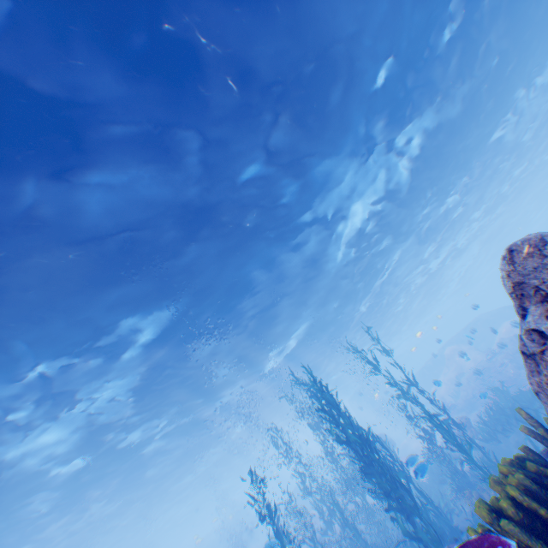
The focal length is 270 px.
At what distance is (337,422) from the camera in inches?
372

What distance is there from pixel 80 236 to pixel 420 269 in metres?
31.6

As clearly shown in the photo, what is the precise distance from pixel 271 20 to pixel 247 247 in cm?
768

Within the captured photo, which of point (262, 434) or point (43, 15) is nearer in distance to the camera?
point (43, 15)

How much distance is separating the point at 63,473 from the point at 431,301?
50001 millimetres

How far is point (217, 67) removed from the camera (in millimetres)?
7375

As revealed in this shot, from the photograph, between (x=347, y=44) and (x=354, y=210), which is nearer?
(x=347, y=44)

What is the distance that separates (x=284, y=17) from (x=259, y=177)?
14.8 feet

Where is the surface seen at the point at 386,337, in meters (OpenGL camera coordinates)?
(18.16, -10.29, -44.19)

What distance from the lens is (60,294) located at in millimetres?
8859

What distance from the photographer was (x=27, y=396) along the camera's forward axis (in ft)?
35.0

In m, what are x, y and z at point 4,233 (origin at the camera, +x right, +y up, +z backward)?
(-6.88, 1.04, -7.00)

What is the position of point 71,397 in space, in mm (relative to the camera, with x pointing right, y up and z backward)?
(-8926, -5454, -12078)

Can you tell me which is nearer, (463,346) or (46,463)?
(46,463)

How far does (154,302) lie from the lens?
447 inches

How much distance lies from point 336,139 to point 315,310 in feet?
42.4

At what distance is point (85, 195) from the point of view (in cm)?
750

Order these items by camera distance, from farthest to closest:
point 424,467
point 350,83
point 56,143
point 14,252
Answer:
point 350,83, point 424,467, point 14,252, point 56,143

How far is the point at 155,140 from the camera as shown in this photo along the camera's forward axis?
7629mm

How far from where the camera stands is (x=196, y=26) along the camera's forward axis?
6598mm

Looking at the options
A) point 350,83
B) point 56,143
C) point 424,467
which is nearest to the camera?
point 56,143

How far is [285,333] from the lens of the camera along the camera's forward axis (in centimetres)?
2075

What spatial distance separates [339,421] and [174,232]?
875 cm
